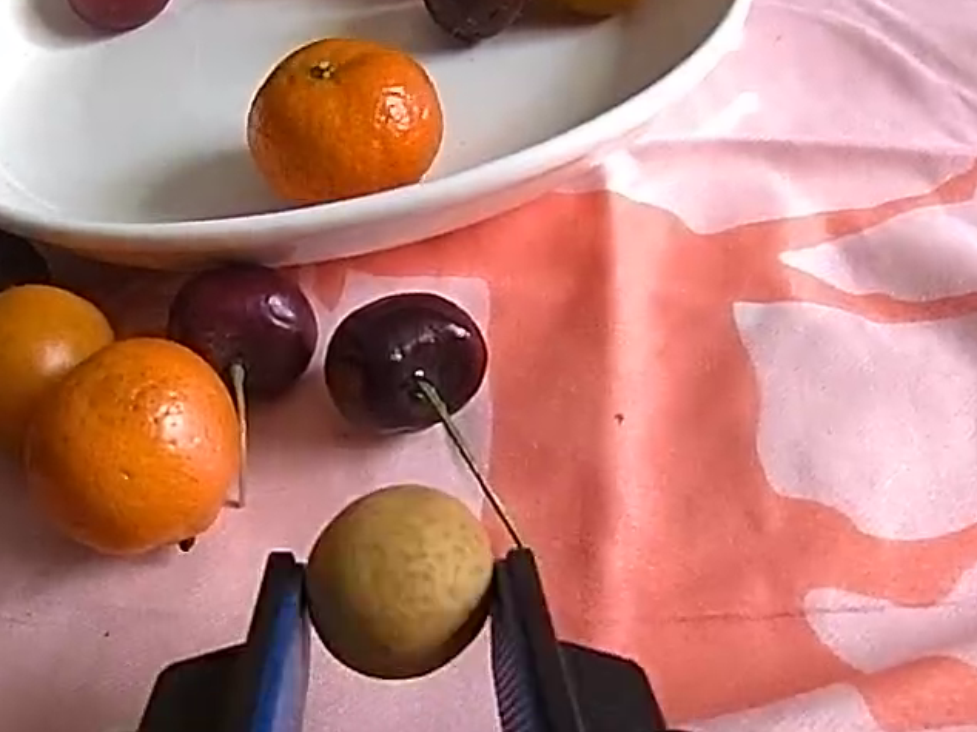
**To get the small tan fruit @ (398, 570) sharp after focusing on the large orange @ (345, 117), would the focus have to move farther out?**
no

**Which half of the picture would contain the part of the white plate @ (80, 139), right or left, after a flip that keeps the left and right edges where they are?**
left

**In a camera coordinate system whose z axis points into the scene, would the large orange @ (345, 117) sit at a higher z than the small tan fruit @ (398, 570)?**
yes

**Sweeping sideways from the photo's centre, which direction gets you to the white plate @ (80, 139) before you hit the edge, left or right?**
left

